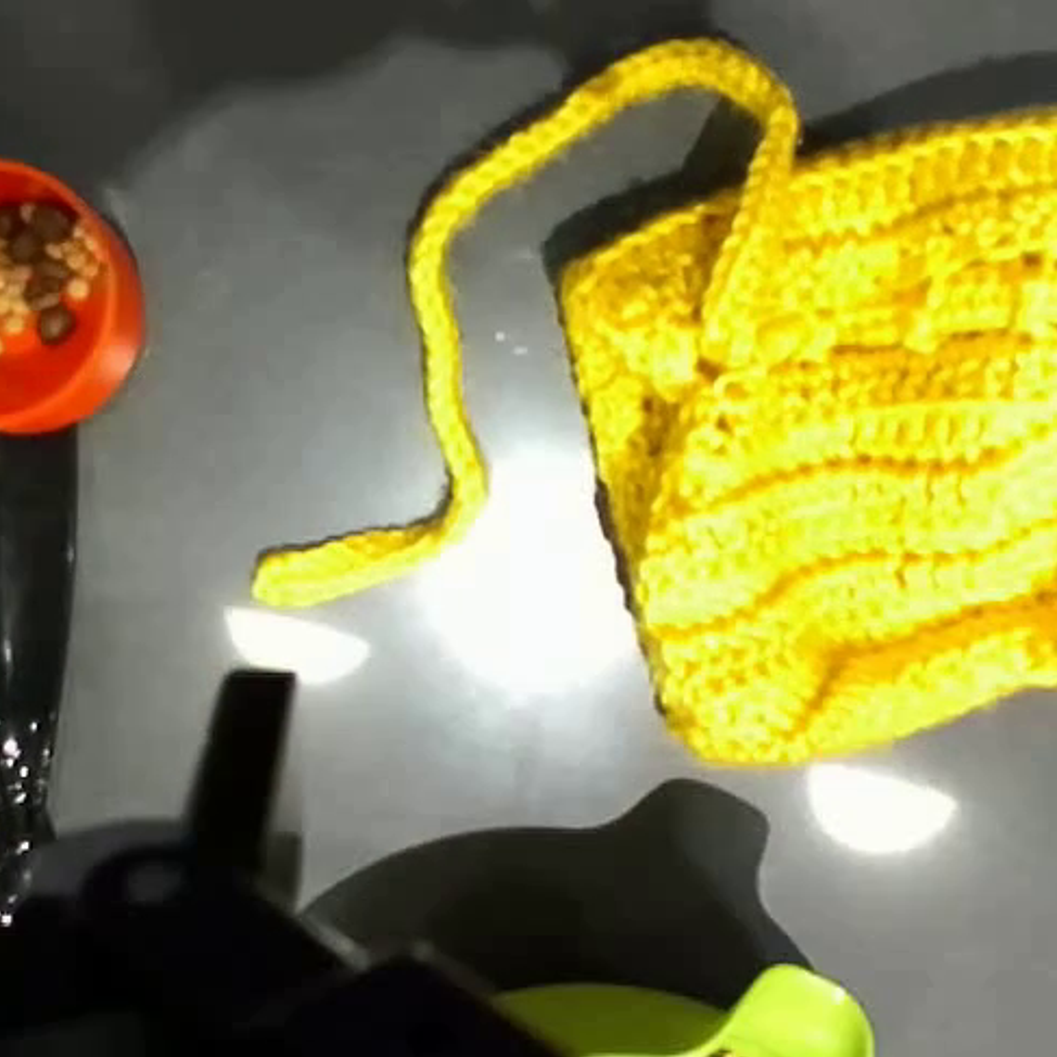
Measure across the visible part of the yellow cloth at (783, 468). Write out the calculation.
Real span ≈ 15.1 cm
Edge pixels: (744, 767), (826, 147)
Apparent span = √((826 − 744)² + (767 − 147)²) = 625 px
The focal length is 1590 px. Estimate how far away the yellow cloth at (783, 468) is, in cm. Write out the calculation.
Distance from the camera = focal length × real span ÷ apparent span = 1590 × 15.1 ÷ 625 = 38.4 cm
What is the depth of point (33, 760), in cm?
43.8
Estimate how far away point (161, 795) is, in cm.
44.4
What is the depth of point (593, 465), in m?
0.42
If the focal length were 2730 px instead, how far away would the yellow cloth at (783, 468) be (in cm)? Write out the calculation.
Distance from the camera = focal length × real span ÷ apparent span = 2730 × 15.1 ÷ 625 = 66.0 cm
